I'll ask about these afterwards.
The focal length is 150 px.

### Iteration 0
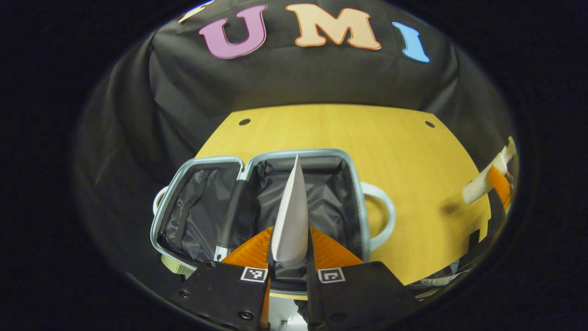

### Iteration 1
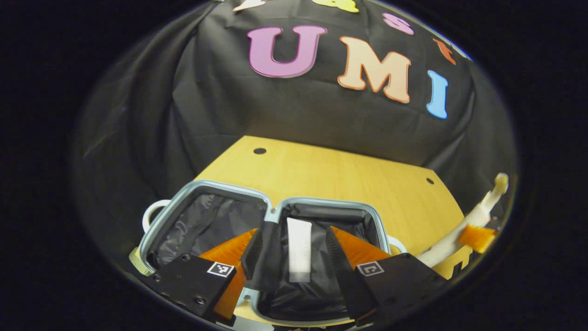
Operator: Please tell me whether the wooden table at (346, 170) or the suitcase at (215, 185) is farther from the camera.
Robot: wooden table
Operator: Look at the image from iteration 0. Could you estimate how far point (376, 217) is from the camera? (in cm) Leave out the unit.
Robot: 27.0
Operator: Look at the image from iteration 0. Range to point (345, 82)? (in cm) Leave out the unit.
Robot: 51.6
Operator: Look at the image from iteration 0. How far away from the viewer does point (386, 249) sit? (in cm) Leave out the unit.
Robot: 21.4
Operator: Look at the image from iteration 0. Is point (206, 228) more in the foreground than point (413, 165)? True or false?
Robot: true
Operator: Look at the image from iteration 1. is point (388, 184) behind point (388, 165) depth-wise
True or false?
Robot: false
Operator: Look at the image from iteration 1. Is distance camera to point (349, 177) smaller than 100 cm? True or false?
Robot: true
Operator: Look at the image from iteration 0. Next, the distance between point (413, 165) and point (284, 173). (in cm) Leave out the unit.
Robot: 38.4
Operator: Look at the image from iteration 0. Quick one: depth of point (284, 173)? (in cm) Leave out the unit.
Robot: 34.9
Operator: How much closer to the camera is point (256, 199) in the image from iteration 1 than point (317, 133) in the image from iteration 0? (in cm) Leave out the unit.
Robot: 18.6
